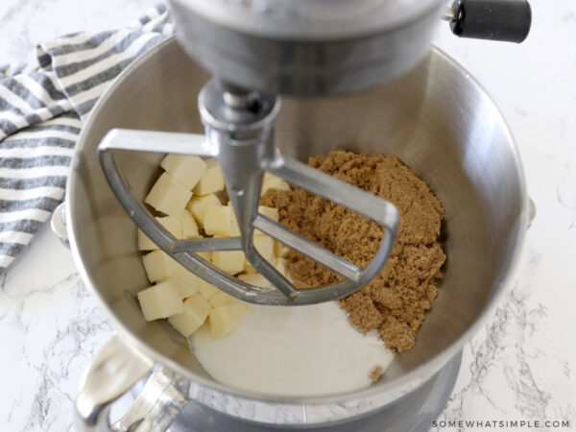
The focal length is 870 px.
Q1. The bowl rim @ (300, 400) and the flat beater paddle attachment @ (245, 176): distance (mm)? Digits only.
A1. 104

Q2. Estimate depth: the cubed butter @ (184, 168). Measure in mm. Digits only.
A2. 528

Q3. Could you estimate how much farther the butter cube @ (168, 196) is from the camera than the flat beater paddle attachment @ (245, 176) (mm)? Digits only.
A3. 140

